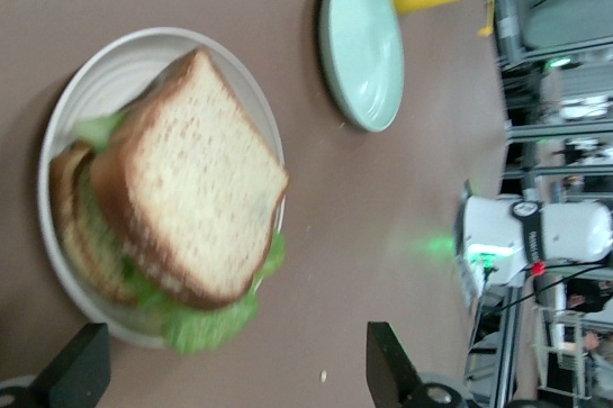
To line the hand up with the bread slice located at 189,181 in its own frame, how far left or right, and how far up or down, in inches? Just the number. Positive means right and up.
-1.2, 1.9
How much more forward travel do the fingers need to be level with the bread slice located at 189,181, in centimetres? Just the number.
7.4
